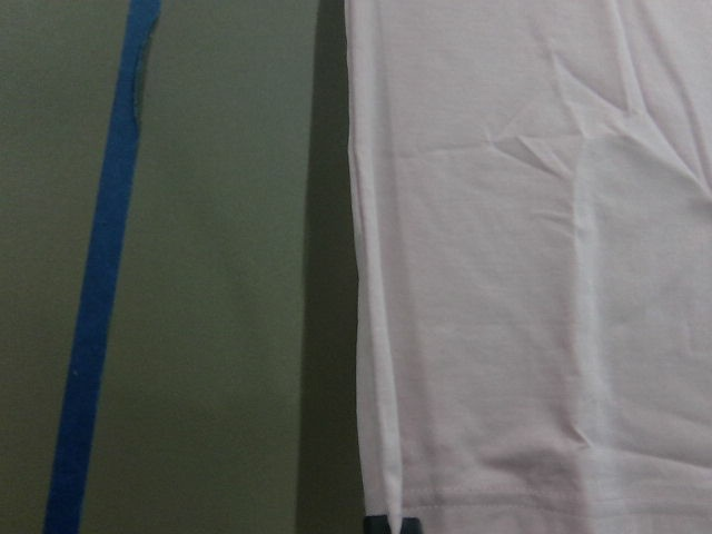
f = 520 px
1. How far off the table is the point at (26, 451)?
0 centimeters
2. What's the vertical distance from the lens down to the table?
18 centimeters
